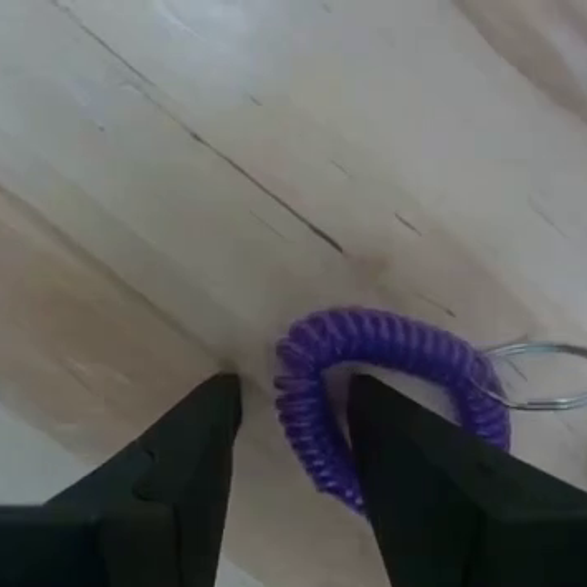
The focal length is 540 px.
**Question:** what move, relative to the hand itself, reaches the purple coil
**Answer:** 0.8 cm to the right, 1.5 cm up and 0.6 cm back.

